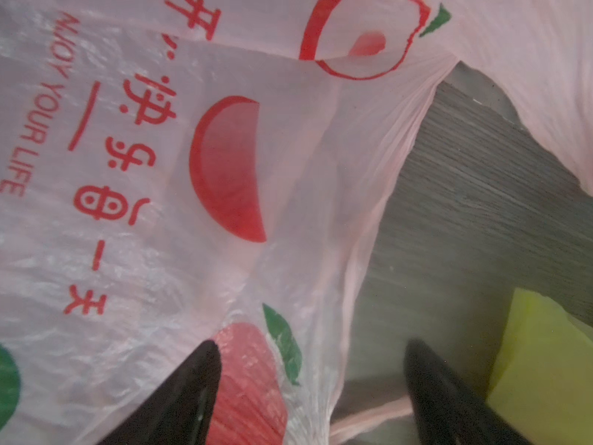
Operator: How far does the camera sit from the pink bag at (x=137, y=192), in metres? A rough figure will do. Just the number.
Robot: 0.11
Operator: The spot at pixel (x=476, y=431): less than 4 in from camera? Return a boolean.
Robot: True
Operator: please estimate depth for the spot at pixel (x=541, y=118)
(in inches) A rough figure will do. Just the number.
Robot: 6
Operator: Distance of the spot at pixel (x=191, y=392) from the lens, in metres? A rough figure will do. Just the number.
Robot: 0.07
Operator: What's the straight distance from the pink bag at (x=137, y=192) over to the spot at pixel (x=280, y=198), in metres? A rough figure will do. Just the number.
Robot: 0.06
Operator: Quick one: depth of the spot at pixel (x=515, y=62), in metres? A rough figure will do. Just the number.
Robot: 0.13
